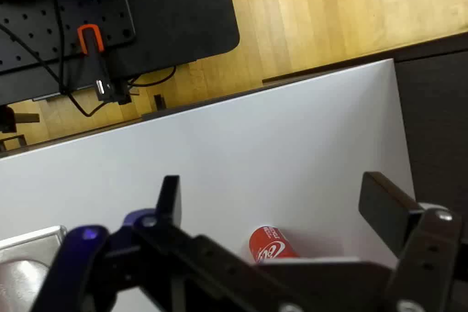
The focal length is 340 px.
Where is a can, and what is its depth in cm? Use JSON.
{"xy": [270, 247], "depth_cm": 45.1}
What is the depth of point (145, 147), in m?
0.471
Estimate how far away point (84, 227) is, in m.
0.110
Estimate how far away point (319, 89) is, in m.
0.483
